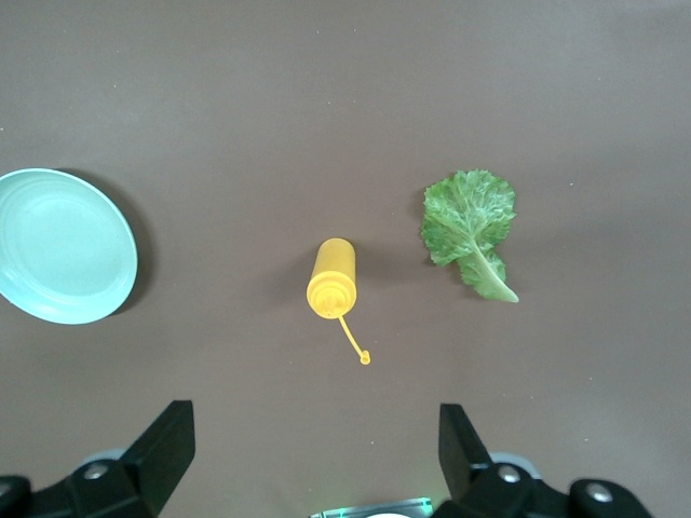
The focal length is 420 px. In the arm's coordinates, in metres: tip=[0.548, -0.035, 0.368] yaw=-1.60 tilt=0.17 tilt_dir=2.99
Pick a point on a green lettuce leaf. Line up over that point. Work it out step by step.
Green lettuce leaf: at (470, 226)
Going straight down, the gripper lands at: (342, 225)
Gap right in the picture ≈ 0.152 m
Gap up in the picture ≈ 0.002 m
Picture right, in the arm's axes = (cos(yaw), sin(yaw)) = (cos(-1.60), sin(-1.60)) = (-0.029, -1.000)
Picture up, in the arm's axes = (-sin(yaw), cos(yaw)) = (1.000, -0.029)
Move = gap right × picture right + gap up × picture up = 0.152 × (-0.029, -1.000) + 0.002 × (1.000, -0.029) = (-0.002, -0.152) m
New position = tip + move = (0.548, -0.035) + (-0.002, -0.152) = (0.546, -0.187) m
Length of the move = √((-0.002)² + (-0.152)²) = 0.152 m
Lined up before moving (within 0.02 m)? 0.152 ≥ 0.02, so no
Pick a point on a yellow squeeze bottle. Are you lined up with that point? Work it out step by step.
Yellow squeeze bottle: at (332, 278)
Going straight down, the gripper lands at: (342, 225)
Gap right in the picture ≈ -0.007 m
Gap up in the picture ≈ -0.022 m
Picture right, in the arm's axes = (cos(yaw), sin(yaw)) = (cos(-1.60), sin(-1.60)) = (-0.029, -1.000)
Picture up, in the arm's axes = (-sin(yaw), cos(yaw)) = (1.000, -0.029)
Move = gap right × picture right + gap up × picture up = -0.007 × (-0.029, -1.000) + (-0.022) × (1.000, -0.029) = (-0.022, 0.008) m
New position = tip + move = (0.548, -0.035) + (-0.022, 0.008) = (0.526, -0.027) m
Length of the move = √((-0.022)² + 0.008²) = 0.023 m
Lined up (within 0.02 m)? 0.023 ≥ 0.02, so no
